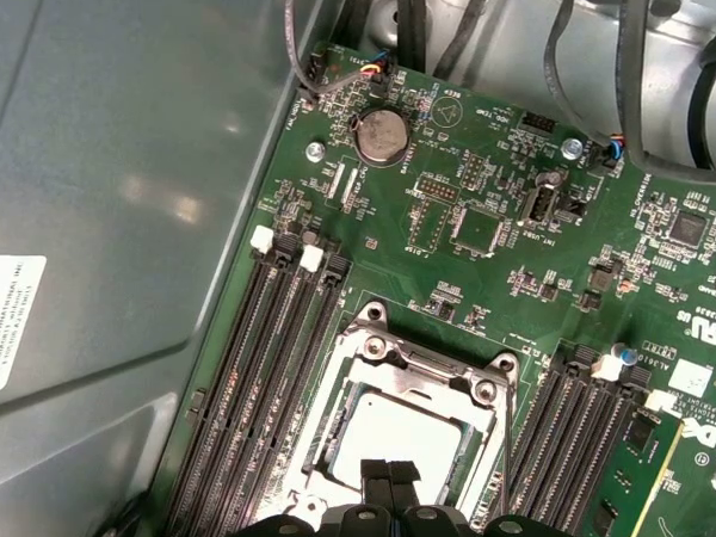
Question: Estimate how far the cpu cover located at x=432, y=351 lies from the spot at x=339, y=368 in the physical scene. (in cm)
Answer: Best guess: 3.8 centimetres.

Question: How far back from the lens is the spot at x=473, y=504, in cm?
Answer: 18.6 centimetres or so.

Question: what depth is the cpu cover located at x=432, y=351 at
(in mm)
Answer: I'd estimate 185 millimetres.

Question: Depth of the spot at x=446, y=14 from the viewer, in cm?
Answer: It's about 20.6 centimetres away.

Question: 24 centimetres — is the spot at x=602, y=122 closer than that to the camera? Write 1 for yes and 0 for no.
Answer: 1

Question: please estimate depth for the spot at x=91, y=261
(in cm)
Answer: That's 11.1 centimetres.

